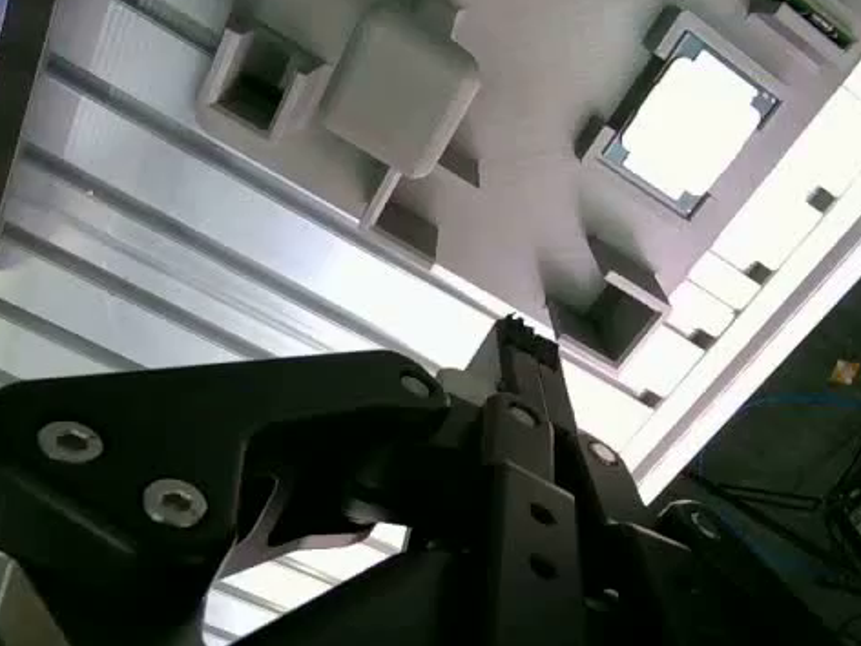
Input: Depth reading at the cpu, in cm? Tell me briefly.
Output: Depth: 27.7 centimeters.
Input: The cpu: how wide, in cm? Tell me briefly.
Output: Around 4.4 centimeters, I'd say.
